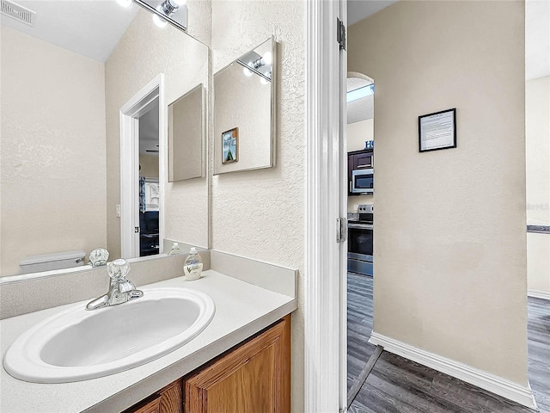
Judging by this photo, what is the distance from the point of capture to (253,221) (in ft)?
3.50

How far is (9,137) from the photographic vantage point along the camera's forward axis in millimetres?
753

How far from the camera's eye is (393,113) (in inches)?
72.0

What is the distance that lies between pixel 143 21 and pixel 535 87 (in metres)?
4.02

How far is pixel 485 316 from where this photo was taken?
1.47 metres

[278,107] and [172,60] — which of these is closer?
[278,107]

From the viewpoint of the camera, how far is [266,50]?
39.4 inches

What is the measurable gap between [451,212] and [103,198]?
6.27 ft

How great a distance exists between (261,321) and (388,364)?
142 centimetres

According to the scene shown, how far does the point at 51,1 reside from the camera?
85 cm

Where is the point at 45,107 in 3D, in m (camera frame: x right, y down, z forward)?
(-0.76, -0.33, 0.82)

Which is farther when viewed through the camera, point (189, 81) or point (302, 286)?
point (189, 81)

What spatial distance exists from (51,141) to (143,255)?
1.72 feet

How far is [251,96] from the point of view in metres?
1.07

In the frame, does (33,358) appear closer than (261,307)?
Yes

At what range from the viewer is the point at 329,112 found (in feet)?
2.96

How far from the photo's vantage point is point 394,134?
1826mm

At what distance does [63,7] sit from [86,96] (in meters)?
0.31

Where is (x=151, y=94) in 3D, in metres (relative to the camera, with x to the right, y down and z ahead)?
(-0.57, -0.52, 1.13)

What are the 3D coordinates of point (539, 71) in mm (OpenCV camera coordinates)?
(2892, -1472, 2689)

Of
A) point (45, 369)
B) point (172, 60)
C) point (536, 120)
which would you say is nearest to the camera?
point (45, 369)

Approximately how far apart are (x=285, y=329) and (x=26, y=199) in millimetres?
965

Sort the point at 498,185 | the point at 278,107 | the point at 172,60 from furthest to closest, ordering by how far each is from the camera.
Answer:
the point at 498,185 → the point at 172,60 → the point at 278,107
